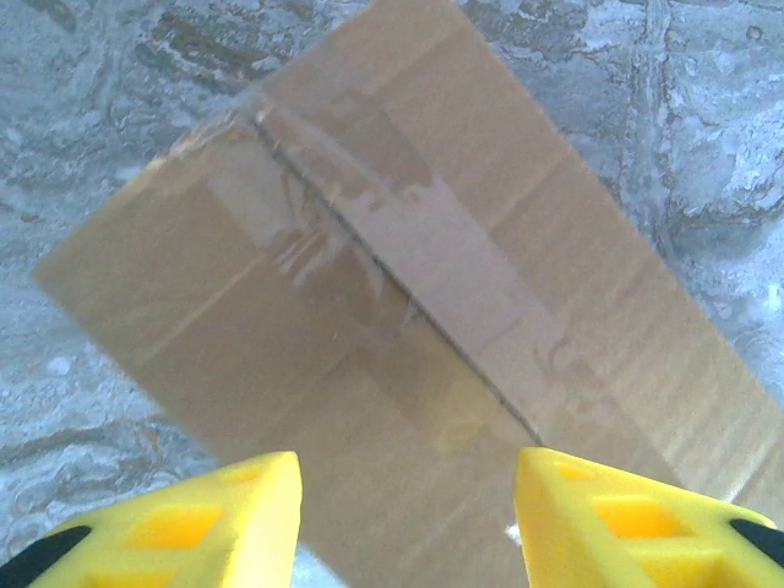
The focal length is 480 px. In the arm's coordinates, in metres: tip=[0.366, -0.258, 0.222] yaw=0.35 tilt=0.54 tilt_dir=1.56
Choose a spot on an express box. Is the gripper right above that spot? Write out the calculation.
Express box: at (404, 308)
Spot straight below the gripper: (378, 435)
Error right in the image ≈ 0.007 m
Error up in the image ≈ 0.034 m
Image right, in the arm's axes = (cos(yaw), sin(yaw)) = (cos(0.35), sin(0.35)) = (0.939, 0.343)
Image up, in the arm's axes = (-sin(yaw), cos(yaw)) = (-0.343, 0.939)
Move = error right * image right + error up * image up = 0.007 * (0.939, 0.343) + 0.034 * (-0.343, 0.939) = (-0.005, 0.034) m
Target = tip + move = (0.366, -0.258) + (-0.005, 0.034) = (0.361, -0.224) m
Length of the move = sqrt((-0.005)^2 + 0.034^2) = 0.034 m
Lined up (within 0.02 m)? 0.034 >= 0.02, so no
